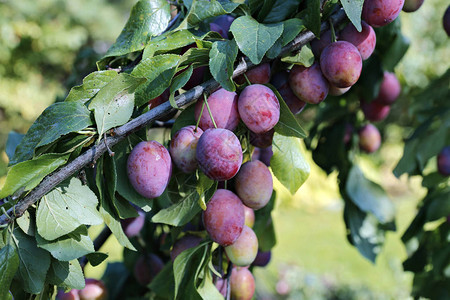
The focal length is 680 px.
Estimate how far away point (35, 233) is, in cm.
52.2
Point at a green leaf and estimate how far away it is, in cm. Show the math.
Pixel: (52, 127)
Edges: (10, 162), (84, 105)
Apparent size = √((84 − 10)² + (162 − 105)²) = 93 px
Real size ≈ 7.0 cm
Distance = focal length × real size / apparent size = 680 × 7.0 / 93 = 51.2 cm
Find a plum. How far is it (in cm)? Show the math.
Pixel: (149, 168)
Edges: (148, 141), (150, 197)
Apparent size = √((150 − 148)² + (197 − 141)²) = 56 px
Real size ≈ 4.4 cm
Distance = focal length × real size / apparent size = 680 × 4.4 / 56 = 53.4 cm
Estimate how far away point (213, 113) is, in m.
0.536
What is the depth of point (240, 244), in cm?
59.3
